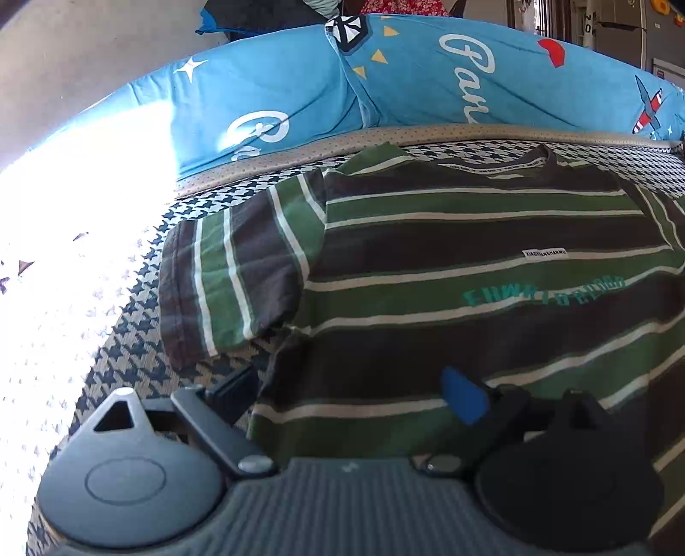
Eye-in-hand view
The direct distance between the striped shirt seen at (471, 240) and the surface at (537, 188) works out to 11 cm.
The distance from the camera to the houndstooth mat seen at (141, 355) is 19 cm.
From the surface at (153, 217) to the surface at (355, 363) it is 30 cm.
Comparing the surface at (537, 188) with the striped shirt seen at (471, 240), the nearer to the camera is the striped shirt seen at (471, 240).
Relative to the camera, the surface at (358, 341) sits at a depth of 17 cm.
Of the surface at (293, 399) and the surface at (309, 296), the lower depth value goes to the surface at (293, 399).
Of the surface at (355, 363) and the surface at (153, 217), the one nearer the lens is the surface at (355, 363).
